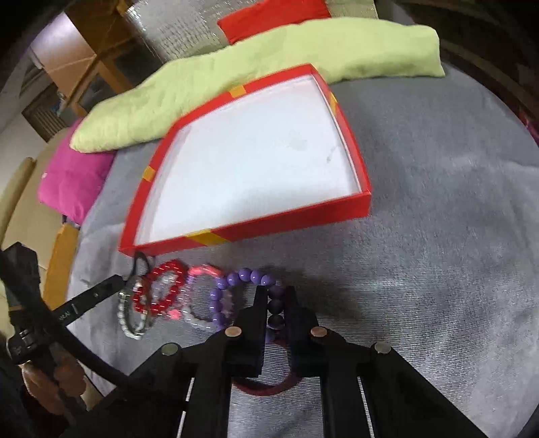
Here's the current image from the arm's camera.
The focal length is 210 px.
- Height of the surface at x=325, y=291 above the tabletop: 0.0 cm.
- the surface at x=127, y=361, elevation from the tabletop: 0.0 cm.
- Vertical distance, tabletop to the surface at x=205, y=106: 1.9 cm.
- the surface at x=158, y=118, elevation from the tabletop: 4.2 cm.
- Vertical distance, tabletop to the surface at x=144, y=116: 6.4 cm.
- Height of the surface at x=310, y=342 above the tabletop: 4.6 cm.
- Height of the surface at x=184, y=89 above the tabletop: 5.8 cm.
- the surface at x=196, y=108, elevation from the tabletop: 2.2 cm.
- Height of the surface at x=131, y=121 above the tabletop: 7.5 cm.
